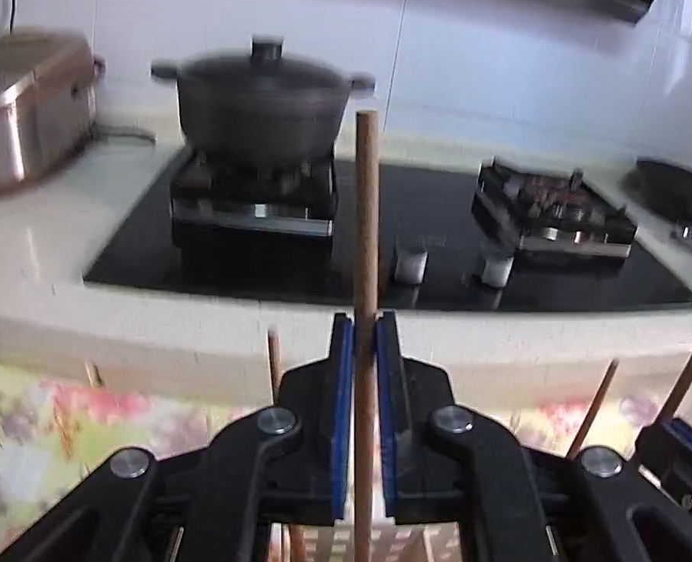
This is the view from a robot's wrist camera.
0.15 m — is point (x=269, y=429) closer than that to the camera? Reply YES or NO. YES.
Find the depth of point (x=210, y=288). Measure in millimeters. The distance from the camera to point (x=210, y=288) is 471 mm.
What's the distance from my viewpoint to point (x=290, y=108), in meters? The camera sees point (x=290, y=108) at a depth of 0.517 m.
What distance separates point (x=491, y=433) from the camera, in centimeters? From the lens, point (x=491, y=433) is about 7.9 cm away.
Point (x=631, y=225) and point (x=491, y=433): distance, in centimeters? The real-world distance between point (x=631, y=225) and point (x=491, y=433) is approximately 69.2 cm.
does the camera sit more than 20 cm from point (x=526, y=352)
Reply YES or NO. YES.
